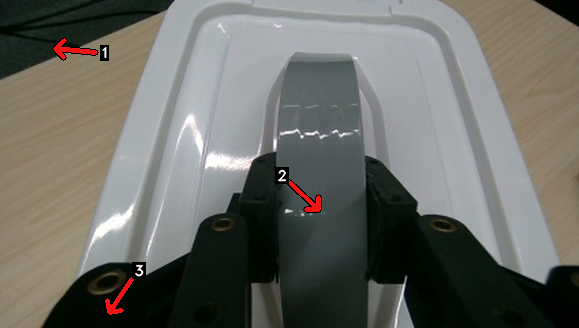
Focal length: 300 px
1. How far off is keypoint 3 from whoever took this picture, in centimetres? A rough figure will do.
Roughly 5 centimeters
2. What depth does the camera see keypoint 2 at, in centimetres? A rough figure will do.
Roughly 9 centimeters
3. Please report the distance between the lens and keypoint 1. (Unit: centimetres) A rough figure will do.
Roughly 121 centimeters
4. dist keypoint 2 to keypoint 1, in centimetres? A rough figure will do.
Roughly 156 centimeters
